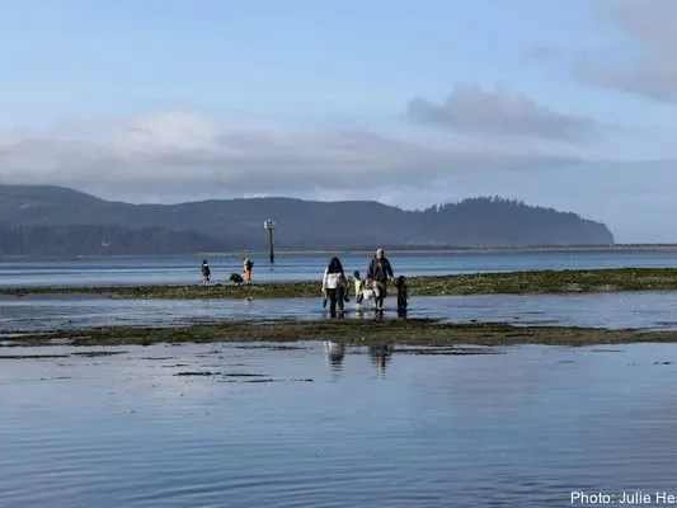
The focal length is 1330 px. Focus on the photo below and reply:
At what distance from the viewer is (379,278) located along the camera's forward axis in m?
48.1

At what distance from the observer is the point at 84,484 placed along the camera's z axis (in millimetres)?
14846

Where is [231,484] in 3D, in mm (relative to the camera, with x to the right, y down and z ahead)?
(-1163, 2514, 14566)

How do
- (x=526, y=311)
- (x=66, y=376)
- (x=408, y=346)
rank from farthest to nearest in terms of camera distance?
1. (x=526, y=311)
2. (x=408, y=346)
3. (x=66, y=376)

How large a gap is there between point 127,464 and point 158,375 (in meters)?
11.3

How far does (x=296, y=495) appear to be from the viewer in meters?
13.9

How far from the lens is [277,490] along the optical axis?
14.2 m

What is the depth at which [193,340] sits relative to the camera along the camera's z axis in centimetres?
3766

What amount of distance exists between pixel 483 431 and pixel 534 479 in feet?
12.2

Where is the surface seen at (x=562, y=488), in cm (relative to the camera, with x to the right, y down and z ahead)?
(232, 243, 1385)

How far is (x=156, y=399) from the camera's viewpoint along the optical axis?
2279 centimetres

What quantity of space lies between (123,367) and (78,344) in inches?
324

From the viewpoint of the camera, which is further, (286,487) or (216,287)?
(216,287)

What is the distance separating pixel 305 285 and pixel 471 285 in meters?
10.5

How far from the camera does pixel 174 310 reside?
57.7m

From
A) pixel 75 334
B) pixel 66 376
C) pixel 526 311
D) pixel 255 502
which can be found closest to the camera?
pixel 255 502

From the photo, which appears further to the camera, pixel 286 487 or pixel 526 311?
pixel 526 311

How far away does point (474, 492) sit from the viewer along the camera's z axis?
13785mm

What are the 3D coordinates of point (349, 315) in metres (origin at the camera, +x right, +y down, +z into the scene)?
(0.42, 2.25, 48.84)

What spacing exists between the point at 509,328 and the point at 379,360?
1001cm

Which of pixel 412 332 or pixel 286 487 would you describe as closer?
pixel 286 487

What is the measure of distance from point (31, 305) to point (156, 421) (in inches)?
1938

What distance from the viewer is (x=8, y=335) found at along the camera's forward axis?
42346mm
